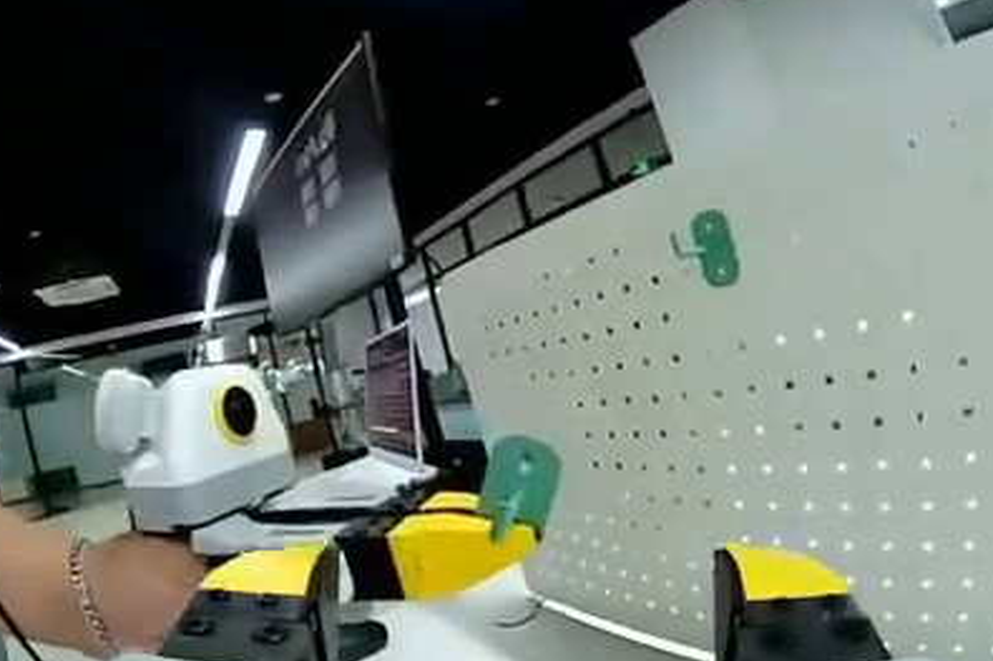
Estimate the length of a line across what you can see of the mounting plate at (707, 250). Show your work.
Actual size ≈ 4.4 cm
Edges: (706, 212), (723, 286)
Size in pixels = √((723 − 706)² + (286 − 212)²) = 76 px
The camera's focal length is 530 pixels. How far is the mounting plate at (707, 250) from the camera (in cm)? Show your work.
Depth = focal length × actual size / size in pixels = 530 × 4.4 / 76 = 30.7 cm
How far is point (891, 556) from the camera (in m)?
0.221
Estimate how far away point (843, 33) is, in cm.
207.3
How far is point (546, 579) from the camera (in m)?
0.500
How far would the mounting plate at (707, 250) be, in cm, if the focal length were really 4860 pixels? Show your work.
Depth = focal length × actual size / size in pixels = 4860 × 4.4 / 76 = 281.4 cm
